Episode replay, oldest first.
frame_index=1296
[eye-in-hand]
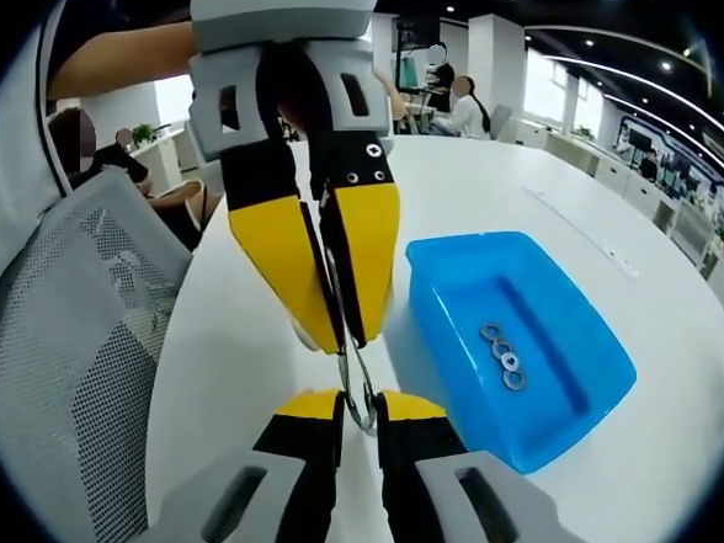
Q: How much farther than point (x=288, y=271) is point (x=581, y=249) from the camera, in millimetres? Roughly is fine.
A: 213
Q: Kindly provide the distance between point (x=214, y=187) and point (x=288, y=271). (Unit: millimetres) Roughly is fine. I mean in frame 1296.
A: 38
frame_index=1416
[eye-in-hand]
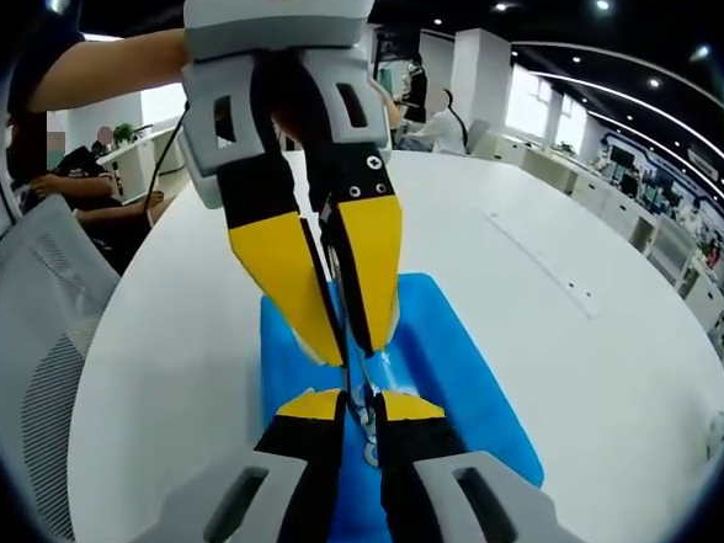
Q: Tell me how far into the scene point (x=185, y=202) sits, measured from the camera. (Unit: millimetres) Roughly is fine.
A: 405
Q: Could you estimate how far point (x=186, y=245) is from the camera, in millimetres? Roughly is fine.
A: 292
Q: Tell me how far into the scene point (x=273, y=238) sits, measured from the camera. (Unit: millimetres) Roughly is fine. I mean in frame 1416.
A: 70
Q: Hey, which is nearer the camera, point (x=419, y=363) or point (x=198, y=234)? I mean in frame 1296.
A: point (x=419, y=363)
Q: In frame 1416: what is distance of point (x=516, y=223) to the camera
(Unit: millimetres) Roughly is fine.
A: 422
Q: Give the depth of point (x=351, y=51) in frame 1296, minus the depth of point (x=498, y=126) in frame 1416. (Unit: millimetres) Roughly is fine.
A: -3385
